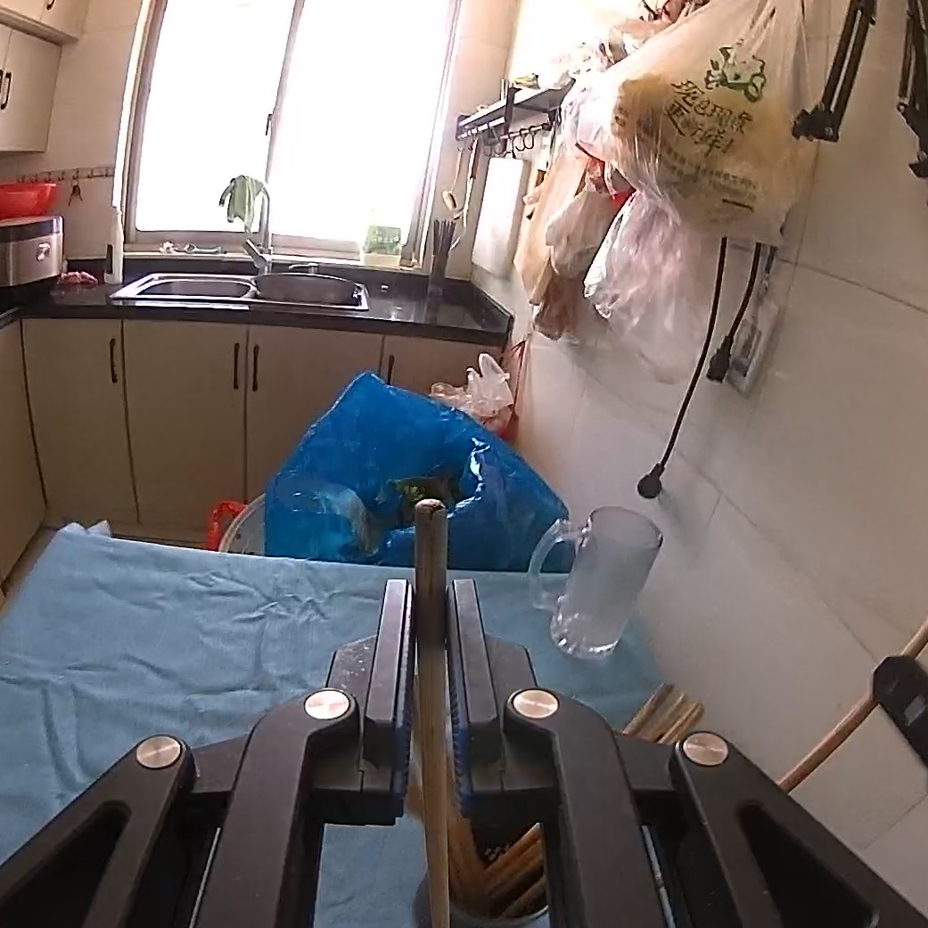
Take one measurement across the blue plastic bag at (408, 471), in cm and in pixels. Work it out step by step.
Physical size ≈ 40.5 cm
Edge pixels: (287, 462), (545, 482)
Size in pixels = √((545 − 287)² + (482 − 462)²) = 259 px
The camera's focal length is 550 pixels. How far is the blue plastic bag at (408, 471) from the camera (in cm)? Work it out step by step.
Depth = focal length × physical size / size in pixels = 550 × 40.5 / 259 = 86.0 cm
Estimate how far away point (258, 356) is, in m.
1.415
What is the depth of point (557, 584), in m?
0.636
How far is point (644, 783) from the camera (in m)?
0.064
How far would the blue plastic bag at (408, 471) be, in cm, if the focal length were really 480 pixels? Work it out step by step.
Depth = focal length × physical size / size in pixels = 480 × 40.5 / 259 = 75.1 cm
